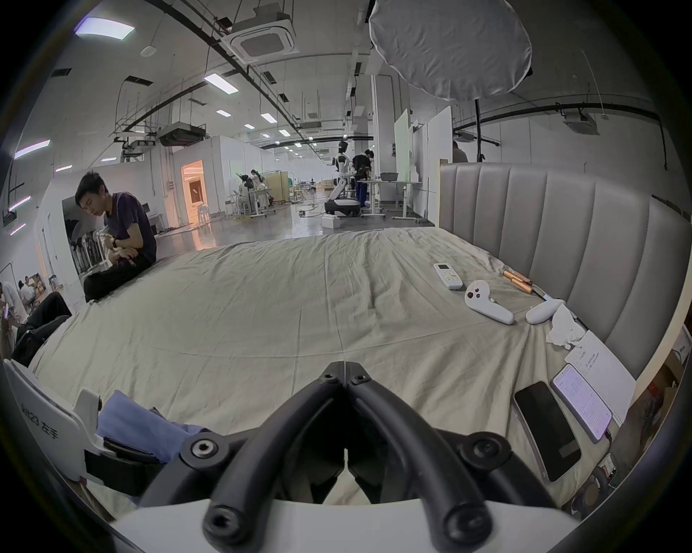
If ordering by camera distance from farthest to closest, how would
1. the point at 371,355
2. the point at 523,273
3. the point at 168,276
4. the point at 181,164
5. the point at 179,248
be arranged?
the point at 181,164
the point at 179,248
the point at 168,276
the point at 523,273
the point at 371,355

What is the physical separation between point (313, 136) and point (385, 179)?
4724mm

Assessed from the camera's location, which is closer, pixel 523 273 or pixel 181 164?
pixel 523 273

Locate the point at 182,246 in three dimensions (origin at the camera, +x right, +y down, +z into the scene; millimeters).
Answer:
(-3521, -659, 3458)

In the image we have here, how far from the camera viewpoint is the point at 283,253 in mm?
782

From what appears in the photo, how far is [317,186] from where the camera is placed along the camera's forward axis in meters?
6.394

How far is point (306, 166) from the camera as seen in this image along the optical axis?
6355mm

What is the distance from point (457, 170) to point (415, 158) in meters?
3.313

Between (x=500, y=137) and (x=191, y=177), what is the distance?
38.357ft

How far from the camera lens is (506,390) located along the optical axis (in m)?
0.211

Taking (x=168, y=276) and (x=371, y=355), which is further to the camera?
(x=168, y=276)

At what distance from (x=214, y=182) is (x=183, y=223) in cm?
187.3

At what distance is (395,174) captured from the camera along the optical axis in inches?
133.01

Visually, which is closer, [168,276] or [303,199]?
[168,276]

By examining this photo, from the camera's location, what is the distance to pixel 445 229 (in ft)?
3.103

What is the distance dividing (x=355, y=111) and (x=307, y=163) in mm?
2514

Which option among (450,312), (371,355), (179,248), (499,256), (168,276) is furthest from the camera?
(179,248)

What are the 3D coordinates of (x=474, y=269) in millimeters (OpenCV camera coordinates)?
(399, -24, 558)

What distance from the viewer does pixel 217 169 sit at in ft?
17.603

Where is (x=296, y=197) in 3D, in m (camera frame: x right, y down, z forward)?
(-1.627, -2.586, 6.239)

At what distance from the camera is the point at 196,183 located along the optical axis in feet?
18.229

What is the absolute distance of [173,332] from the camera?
355mm

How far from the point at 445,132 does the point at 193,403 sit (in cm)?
316.4
